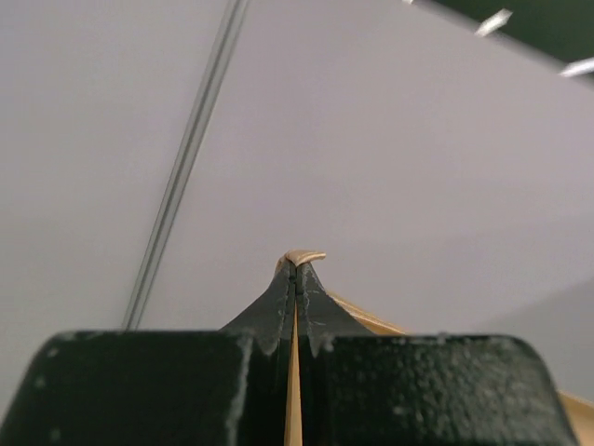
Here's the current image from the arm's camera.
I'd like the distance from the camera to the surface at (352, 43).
approx. 68 cm
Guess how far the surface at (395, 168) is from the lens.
approx. 74 cm
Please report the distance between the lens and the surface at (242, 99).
approx. 72 cm
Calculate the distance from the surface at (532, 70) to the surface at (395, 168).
approx. 30 cm
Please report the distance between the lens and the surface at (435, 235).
approx. 77 cm
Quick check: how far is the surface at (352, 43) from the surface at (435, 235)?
approx. 42 cm
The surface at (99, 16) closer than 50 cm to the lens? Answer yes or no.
no
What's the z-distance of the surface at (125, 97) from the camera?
approx. 67 cm
